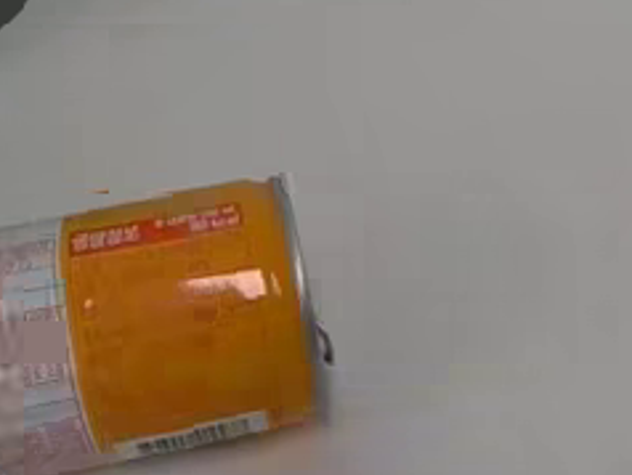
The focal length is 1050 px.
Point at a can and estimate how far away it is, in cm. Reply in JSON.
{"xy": [181, 319], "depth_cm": 19.9}
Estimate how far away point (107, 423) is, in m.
0.201
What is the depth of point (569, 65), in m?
0.325
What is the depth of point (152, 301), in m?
0.199
